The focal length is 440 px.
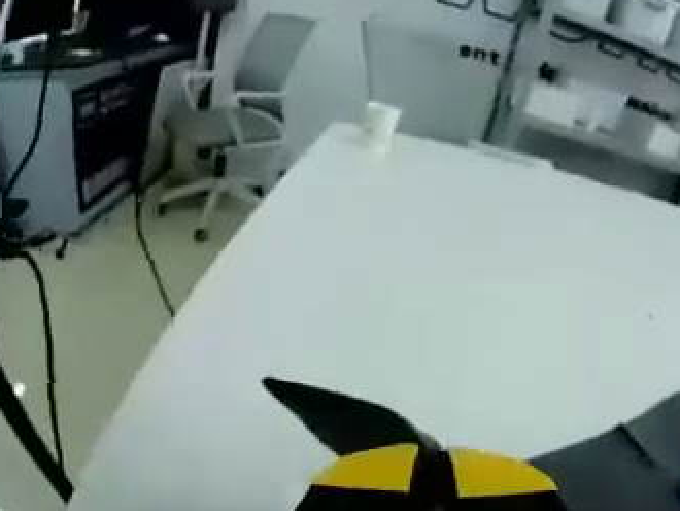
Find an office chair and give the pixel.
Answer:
[240,118]

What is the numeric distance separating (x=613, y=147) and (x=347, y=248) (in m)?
1.949

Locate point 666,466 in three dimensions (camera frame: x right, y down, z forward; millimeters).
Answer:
(247, 174, 245)

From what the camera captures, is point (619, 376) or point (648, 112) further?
point (648, 112)

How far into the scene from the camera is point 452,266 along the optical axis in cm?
48.9

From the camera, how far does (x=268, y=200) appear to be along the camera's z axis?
0.577 metres

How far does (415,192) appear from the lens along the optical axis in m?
0.668

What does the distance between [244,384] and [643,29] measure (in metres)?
2.197

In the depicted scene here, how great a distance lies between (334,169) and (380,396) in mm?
458

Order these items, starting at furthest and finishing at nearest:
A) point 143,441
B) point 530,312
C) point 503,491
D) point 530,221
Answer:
1. point 530,221
2. point 530,312
3. point 143,441
4. point 503,491

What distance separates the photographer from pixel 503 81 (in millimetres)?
2269

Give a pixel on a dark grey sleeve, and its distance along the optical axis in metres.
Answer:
(336,417), 0.146 metres

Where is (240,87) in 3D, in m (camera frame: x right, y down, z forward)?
(-0.524, -0.809, 2.019)

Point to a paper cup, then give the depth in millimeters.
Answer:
[380, 124], 781 millimeters

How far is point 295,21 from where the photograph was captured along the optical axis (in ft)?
6.075

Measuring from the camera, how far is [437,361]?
13.96 inches

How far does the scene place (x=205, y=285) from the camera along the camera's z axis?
1.338ft

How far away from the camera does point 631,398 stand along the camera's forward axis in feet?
1.047

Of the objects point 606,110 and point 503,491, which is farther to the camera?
point 606,110

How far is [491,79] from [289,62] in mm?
1210

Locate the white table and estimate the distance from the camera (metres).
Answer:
(456, 293), 0.442 metres
